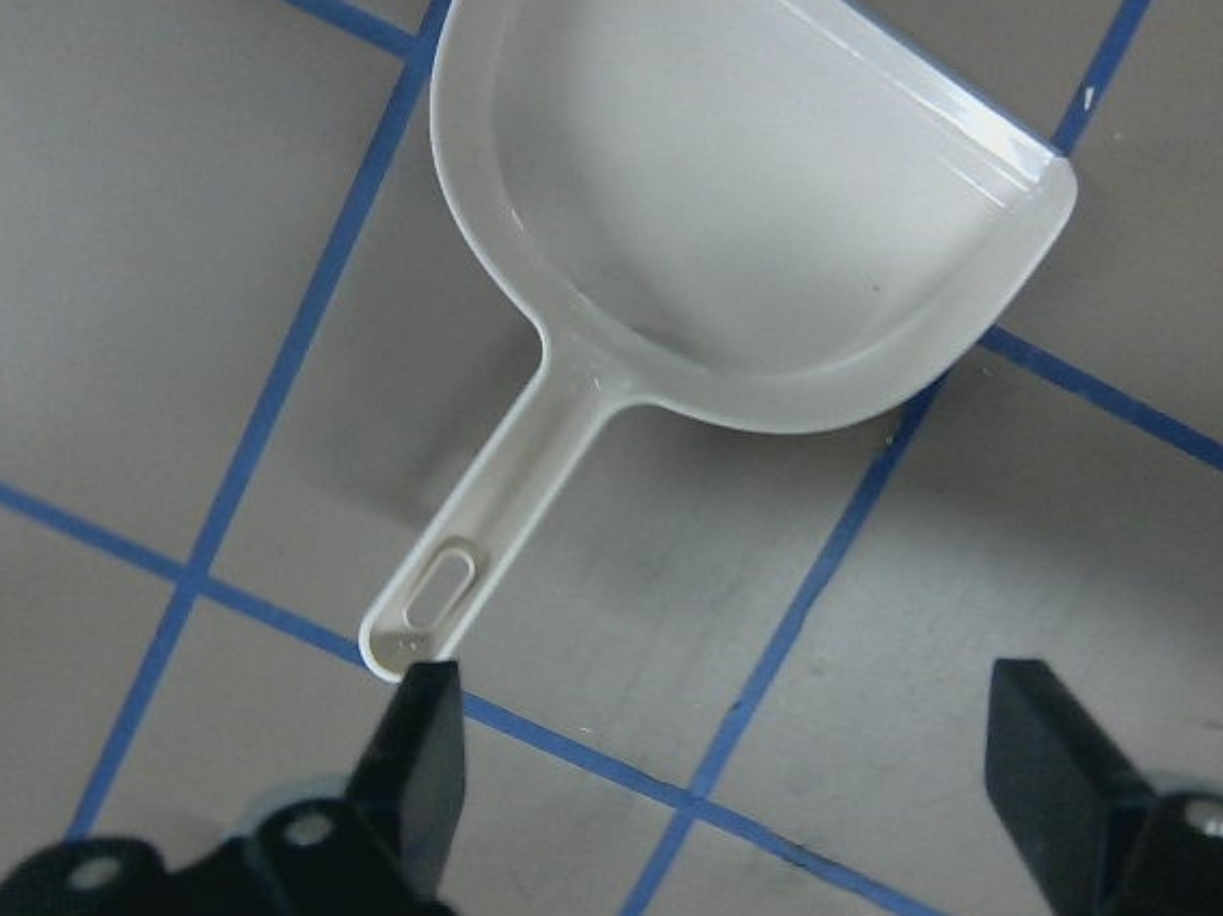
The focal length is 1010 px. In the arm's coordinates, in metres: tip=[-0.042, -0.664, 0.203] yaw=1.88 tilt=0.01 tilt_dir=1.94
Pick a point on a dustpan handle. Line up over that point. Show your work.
Dustpan handle: pixel (476, 532)
Going straight down, the gripper lands at: (693, 437)
Offset right in the image ≈ -0.076 m
Offset up in the image ≈ -0.030 m
Image right, in the arm's axes = (cos(yaw), sin(yaw)) = (cos(1.88), sin(1.88)) = (-0.304, 0.953)
Image up, in the arm's axes = (-sin(yaw), cos(yaw)) = (-0.953, -0.304)
Move = offset right × image right + offset up × image up = -0.076 × (-0.304, 0.953) + (-0.030) × (-0.953, -0.304) = (0.052, -0.063) m
New position = tip + move = (-0.042, -0.664) + (0.052, -0.063) = (0.010, -0.727) m
Distance to move = √(0.052² + (-0.063)²) = 0.082 m
Lined up before the move (within 0.02 m)? 0.082 ≥ 0.02, so no
